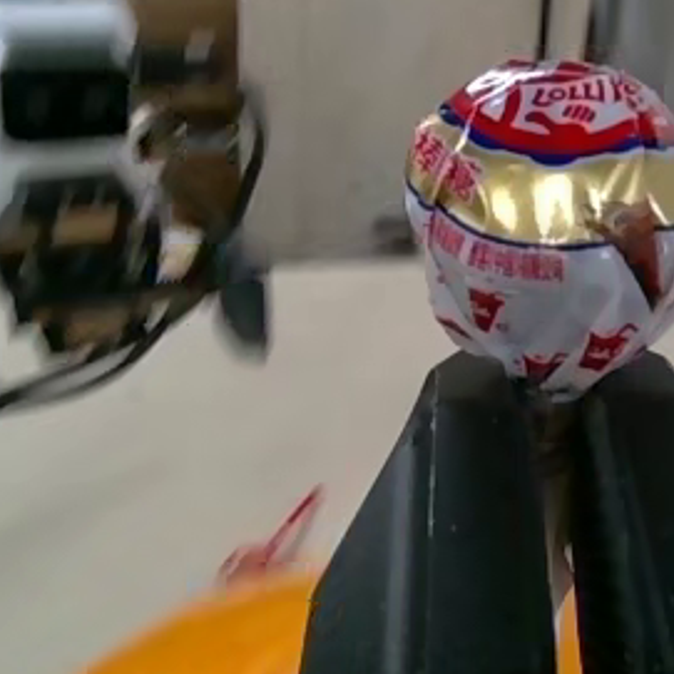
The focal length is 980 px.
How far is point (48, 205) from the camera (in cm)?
32.5
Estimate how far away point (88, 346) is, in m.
0.352
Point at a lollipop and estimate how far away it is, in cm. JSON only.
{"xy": [560, 259], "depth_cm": 7.5}
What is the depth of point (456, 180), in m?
0.080
